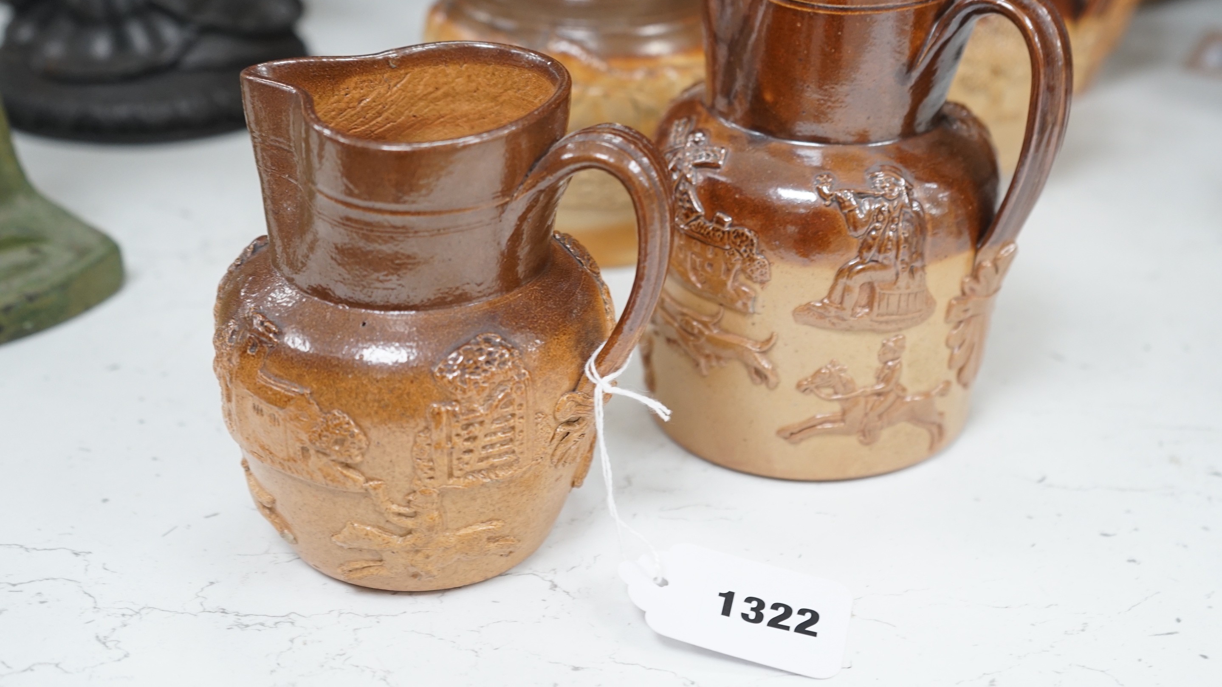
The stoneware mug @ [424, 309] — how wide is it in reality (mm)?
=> 97 mm
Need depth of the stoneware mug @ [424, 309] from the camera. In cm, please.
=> 48.7 cm
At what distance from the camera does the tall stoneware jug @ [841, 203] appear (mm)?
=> 524 mm
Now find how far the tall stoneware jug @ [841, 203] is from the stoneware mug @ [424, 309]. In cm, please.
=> 10.7 cm
